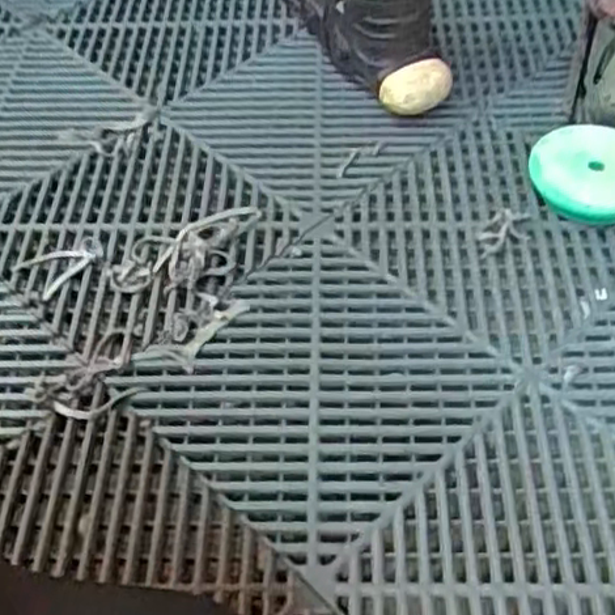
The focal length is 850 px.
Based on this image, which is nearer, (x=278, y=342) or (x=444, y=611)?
(x=444, y=611)

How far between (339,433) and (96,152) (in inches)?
13.31

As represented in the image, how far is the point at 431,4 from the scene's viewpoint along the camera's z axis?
0.708 metres

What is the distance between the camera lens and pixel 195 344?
0.567 meters

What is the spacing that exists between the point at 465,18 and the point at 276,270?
35.2cm

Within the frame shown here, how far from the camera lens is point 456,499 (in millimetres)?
498

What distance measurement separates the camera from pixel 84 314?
1.986 ft

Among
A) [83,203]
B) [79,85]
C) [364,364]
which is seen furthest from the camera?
[79,85]

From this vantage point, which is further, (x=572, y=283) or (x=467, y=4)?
(x=467, y=4)

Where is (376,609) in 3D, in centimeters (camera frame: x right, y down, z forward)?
(3.7, 16.2, 45.5)

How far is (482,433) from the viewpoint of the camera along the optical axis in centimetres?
52.7

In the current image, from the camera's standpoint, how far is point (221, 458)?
51.7 cm

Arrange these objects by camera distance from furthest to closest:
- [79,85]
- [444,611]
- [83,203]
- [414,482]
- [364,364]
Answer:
[79,85]
[83,203]
[364,364]
[414,482]
[444,611]

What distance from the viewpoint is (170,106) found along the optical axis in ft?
2.449

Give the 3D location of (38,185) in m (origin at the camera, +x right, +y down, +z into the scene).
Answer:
(-0.219, -0.100, 0.692)

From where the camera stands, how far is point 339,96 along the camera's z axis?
70.0cm

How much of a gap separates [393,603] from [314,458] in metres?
0.098

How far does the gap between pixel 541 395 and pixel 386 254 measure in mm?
158

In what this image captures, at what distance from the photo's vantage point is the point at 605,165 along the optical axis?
25.25 inches

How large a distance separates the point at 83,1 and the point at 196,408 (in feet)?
1.785

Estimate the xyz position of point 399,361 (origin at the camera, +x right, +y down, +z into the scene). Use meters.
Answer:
(0.061, 0.036, 0.557)

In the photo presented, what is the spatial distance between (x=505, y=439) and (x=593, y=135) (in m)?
0.278
